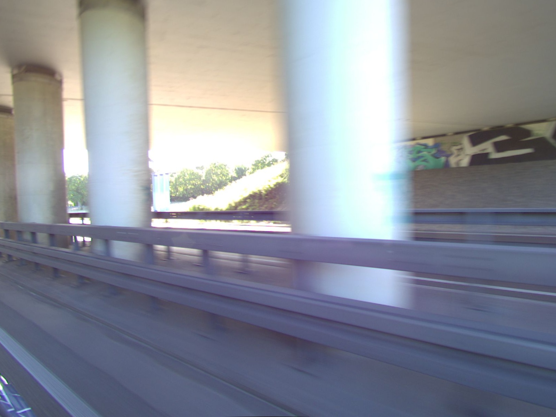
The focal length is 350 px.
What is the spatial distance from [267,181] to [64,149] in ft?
75.2

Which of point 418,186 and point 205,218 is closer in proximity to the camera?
point 205,218

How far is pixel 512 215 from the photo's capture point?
401 cm

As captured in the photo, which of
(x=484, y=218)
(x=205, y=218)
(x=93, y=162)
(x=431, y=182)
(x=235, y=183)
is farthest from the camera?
(x=235, y=183)

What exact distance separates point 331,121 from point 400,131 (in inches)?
892

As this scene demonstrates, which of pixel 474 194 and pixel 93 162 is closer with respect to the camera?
pixel 93 162

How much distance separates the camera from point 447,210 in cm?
2042

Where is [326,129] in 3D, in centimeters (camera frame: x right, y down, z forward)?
(44, -71, 320)

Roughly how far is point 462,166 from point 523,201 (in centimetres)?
2193

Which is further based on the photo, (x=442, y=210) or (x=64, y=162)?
(x=442, y=210)

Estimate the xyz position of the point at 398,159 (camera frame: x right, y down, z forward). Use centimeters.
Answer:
(932, -372, 2716)

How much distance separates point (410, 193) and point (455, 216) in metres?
3.98

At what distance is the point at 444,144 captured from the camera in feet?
82.0

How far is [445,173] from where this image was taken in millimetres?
23458

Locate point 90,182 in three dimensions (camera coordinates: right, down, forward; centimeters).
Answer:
(-362, -49, 661)

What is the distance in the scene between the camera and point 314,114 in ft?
10.7

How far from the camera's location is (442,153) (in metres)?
25.1

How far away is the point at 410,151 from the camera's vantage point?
2654cm

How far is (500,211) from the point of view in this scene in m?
4.16

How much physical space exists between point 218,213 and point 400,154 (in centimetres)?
2274

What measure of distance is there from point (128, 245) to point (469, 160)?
2400cm

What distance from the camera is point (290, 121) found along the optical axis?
349 centimetres

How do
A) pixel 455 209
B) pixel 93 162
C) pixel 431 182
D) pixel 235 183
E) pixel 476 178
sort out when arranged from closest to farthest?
1. pixel 93 162
2. pixel 455 209
3. pixel 476 178
4. pixel 431 182
5. pixel 235 183
